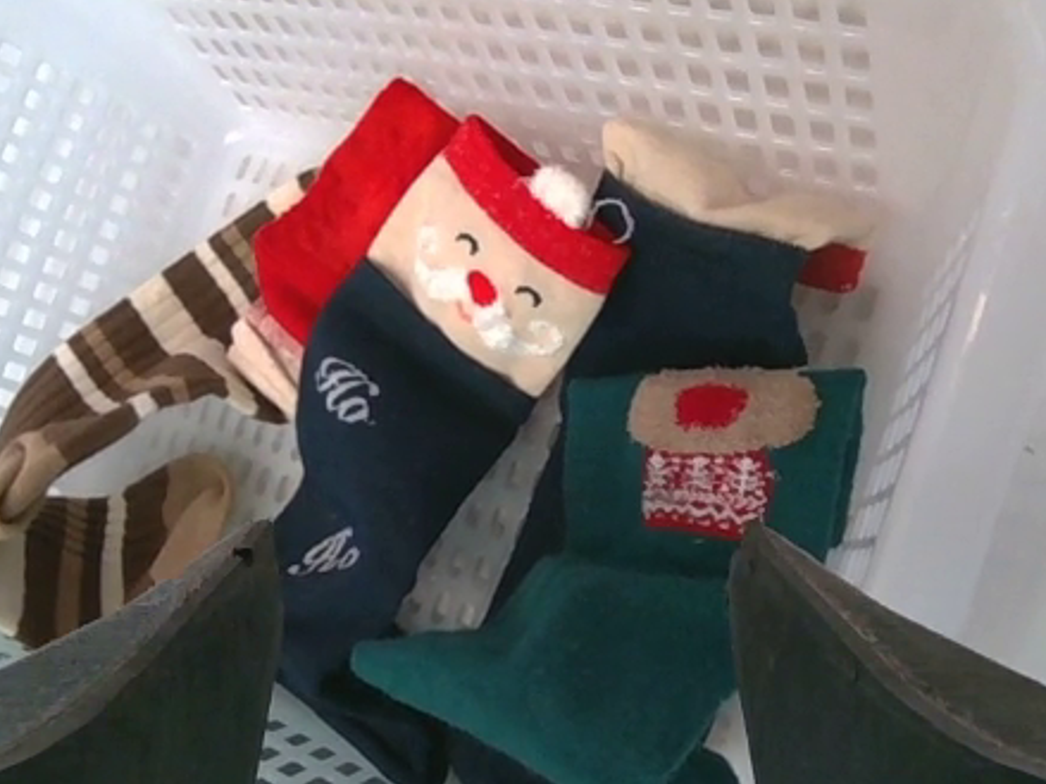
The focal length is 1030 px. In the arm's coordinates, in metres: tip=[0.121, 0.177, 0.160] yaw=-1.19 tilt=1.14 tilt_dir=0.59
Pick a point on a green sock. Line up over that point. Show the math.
Green sock: at (642, 642)
Spot straight below the gripper: (697, 581)
Gap right in the picture ≈ -0.011 m
Gap up in the picture ≈ -0.015 m
Picture right, in the arm's axes = (cos(yaw), sin(yaw)) = (cos(-1.19), sin(-1.19)) = (0.372, -0.928)
Picture up, in the arm's axes = (-sin(yaw), cos(yaw)) = (0.928, 0.372)
Move = gap right × picture right + gap up × picture up = -0.011 × (0.372, -0.928) + (-0.015) × (0.928, 0.372) = (-0.018, 0.005) m
Target = tip + move = (0.121, 0.177) + (-0.018, 0.005) = (0.103, 0.182) m
Distance to move = √((-0.018)² + 0.005²) = 0.019 m
Lined up to begin with (within 0.02 m)? 0.019 < 0.02, so yes
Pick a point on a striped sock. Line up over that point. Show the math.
Striped sock: at (60, 561)
Spot straight below the gripper: (697, 581)
Gap right in the picture ≈ -0.234 m
Gap up in the picture ≈ 0.014 m
Picture right, in the arm's axes = (cos(yaw), sin(yaw)) = (cos(-1.19), sin(-1.19)) = (0.372, -0.928)
Picture up, in the arm's axes = (-sin(yaw), cos(yaw)) = (0.928, 0.372)
Move = gap right × picture right + gap up × picture up = -0.234 × (0.372, -0.928) + 0.014 × (0.928, 0.372) = (-0.074, 0.222) m
Target = tip + move = (0.121, 0.177) + (-0.074, 0.222) = (0.047, 0.399) m
Distance to move = √((-0.074)² + 0.222²) = 0.234 m
Lined up to begin with (within 0.02 m)? 0.234 ≥ 0.02, so no
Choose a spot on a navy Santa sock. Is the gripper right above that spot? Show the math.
Navy Santa sock: at (413, 427)
Spot straight below the gripper: (697, 581)
Gap right in the picture ≈ -0.085 m
Gap up in the picture ≈ 0.047 m
Picture right, in the arm's axes = (cos(yaw), sin(yaw)) = (cos(-1.19), sin(-1.19)) = (0.372, -0.928)
Picture up, in the arm's axes = (-sin(yaw), cos(yaw)) = (0.928, 0.372)
Move = gap right × picture right + gap up × picture up = -0.085 × (0.372, -0.928) + 0.047 × (0.928, 0.372) = (0.012, 0.096) m
Target = tip + move = (0.121, 0.177) + (0.012, 0.096) = (0.133, 0.273) m
Distance to move = √(0.012² + 0.096²) = 0.097 m
Lined up (within 0.02 m)? 0.097 ≥ 0.02, so no
